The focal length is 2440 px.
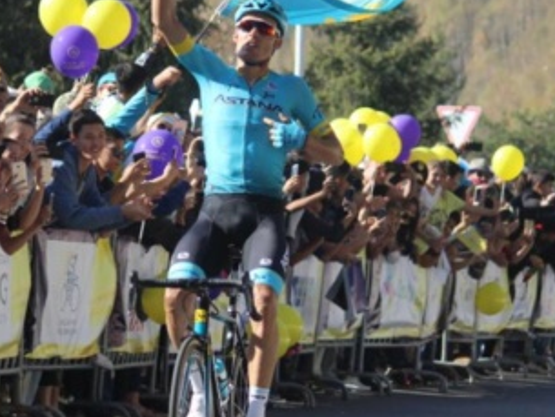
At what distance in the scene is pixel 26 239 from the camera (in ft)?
48.4

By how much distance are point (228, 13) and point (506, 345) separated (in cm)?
593

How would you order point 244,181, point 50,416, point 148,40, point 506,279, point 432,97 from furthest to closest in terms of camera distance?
point 432,97
point 148,40
point 506,279
point 50,416
point 244,181

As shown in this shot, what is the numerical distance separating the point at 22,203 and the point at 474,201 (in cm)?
1063

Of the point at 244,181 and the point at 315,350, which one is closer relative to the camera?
the point at 244,181

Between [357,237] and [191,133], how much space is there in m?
1.91

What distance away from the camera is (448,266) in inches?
981

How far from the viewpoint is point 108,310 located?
16.4 metres

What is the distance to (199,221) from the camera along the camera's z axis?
10839 mm

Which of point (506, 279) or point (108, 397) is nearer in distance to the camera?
point (108, 397)

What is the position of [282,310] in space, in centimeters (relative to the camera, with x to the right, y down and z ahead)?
(3, 54, 1295)

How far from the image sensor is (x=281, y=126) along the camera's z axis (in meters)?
10.8

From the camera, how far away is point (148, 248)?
673 inches

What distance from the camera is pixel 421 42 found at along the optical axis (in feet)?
245

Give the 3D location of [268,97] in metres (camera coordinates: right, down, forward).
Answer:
(-0.04, -0.50, 11.07)

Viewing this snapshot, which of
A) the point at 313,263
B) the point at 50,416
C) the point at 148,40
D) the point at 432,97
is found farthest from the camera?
the point at 432,97

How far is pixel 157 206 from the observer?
17.0m

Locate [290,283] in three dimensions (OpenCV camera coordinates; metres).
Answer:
(0.10, 0.60, 19.54)

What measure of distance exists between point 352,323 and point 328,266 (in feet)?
3.22

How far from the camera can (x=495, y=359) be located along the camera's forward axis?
26.9m

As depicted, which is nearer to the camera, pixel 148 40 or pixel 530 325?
pixel 530 325

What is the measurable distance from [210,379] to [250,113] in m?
1.40

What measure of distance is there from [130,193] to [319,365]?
5.34 meters
